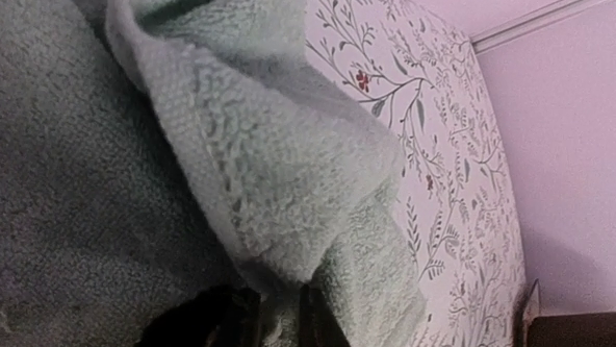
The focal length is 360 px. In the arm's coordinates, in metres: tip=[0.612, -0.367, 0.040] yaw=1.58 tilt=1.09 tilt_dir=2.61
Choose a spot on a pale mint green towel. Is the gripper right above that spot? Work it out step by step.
Pale mint green towel: pixel (90, 226)
Going straight down, the gripper lands at: (281, 301)
Error right in the image ≈ -0.050 m
Error up in the image ≈ 0.017 m
Image right, in the arm's axes = (cos(yaw), sin(yaw)) = (cos(1.58), sin(1.58)) = (-0.009, 1.000)
Image up, in the arm's axes = (-sin(yaw), cos(yaw)) = (-1.000, -0.009)
Move = error right · image right + error up · image up = -0.050 · (-0.009, 1.000) + 0.017 · (-1.000, -0.009) = (-0.017, -0.050) m
Goal = tip + move = (0.612, -0.367) + (-0.017, -0.050) = (0.595, -0.417) m
Length of the move = √((-0.017)² + (-0.050)²) = 0.053 m
Lined up (within 0.02 m)? 0.053 ≥ 0.02, so no
